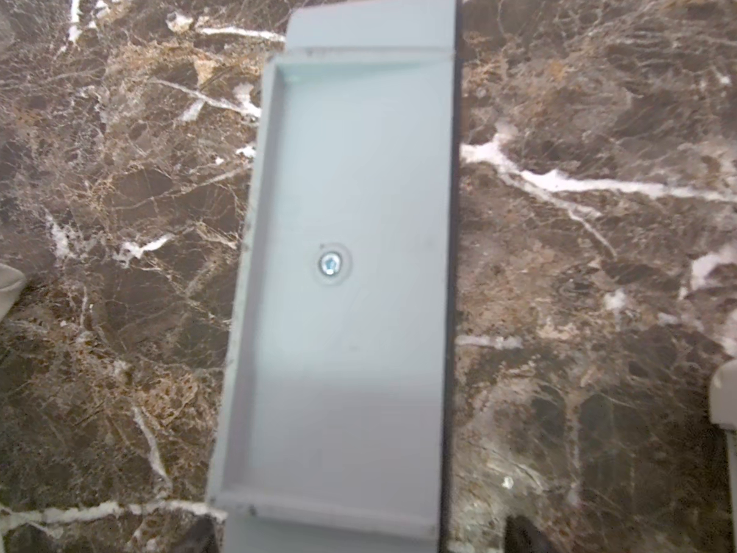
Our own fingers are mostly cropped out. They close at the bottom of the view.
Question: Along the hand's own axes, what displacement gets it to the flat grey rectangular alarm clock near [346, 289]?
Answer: left 0.3 cm, then up 5.6 cm, then forward 0.9 cm

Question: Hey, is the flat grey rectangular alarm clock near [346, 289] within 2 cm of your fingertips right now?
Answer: no

